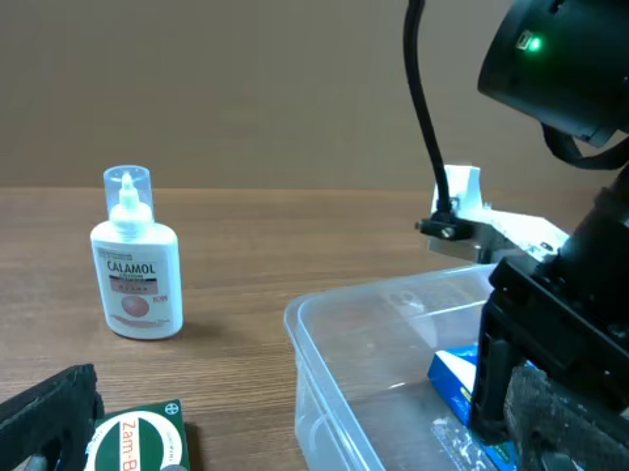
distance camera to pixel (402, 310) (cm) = 29.4
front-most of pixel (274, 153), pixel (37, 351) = pixel (37, 351)
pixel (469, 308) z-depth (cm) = 31.7
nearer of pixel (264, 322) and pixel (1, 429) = pixel (1, 429)
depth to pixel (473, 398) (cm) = 22.6
